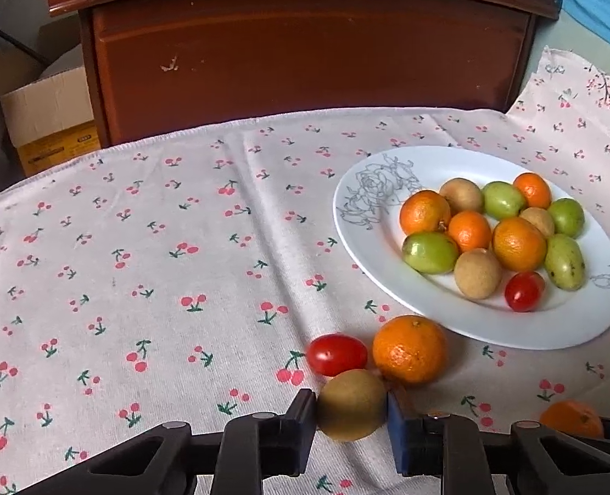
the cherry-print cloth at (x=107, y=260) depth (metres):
0.240
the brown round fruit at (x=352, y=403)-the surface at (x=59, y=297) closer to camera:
brown round fruit at (x=352, y=403)
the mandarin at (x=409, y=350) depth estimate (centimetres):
16.7
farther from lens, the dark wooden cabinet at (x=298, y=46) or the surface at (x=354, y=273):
dark wooden cabinet at (x=298, y=46)
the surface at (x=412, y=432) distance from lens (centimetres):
10.0
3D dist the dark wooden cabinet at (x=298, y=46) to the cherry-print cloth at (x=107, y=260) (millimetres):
240
